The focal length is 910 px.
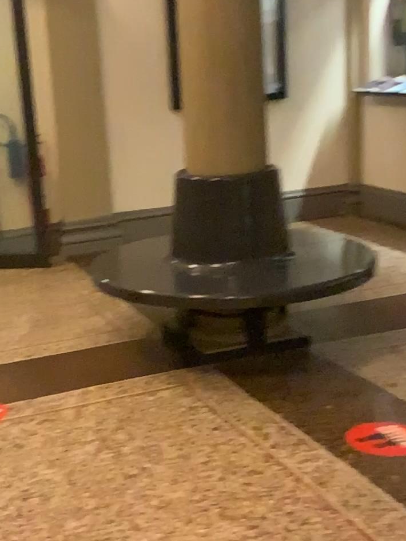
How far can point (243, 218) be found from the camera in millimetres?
4206

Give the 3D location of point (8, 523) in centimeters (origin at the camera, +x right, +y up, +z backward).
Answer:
(-62, -81, -286)

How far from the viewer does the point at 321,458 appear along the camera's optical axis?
3238 mm

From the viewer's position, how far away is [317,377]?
13.1 ft

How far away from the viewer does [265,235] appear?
4262 millimetres

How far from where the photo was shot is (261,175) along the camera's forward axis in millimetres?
4266

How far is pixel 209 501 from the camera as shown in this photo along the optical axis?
2.97 metres

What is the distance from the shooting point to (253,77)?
4.18 meters

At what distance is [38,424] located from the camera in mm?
3620

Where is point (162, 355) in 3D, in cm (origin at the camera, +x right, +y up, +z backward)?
(-19, -40, -431)

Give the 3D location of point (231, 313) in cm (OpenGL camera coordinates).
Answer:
(13, -19, -419)

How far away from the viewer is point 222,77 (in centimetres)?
410
